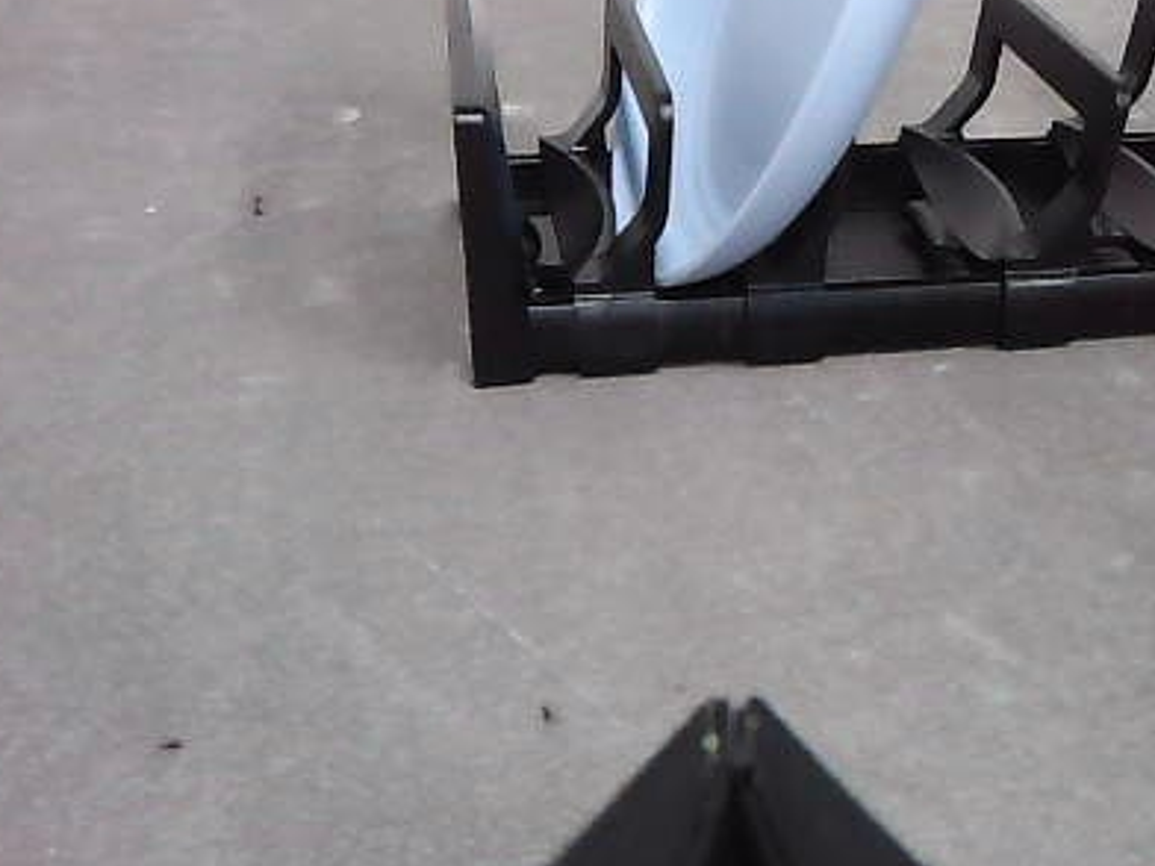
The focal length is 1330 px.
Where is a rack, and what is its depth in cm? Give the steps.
Location: (935, 204)
Edges: (1041, 9), (1064, 344)
Span in the image = √((1064 - 1041)² + (344 - 9)²) = 336 px
Physical span ≈ 10.6 cm
Depth = focal length · physical span / span in the image = 1330 · 10.6 / 336 = 42.0 cm
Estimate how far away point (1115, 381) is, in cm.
39.4
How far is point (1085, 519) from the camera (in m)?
0.34
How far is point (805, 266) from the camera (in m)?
0.39
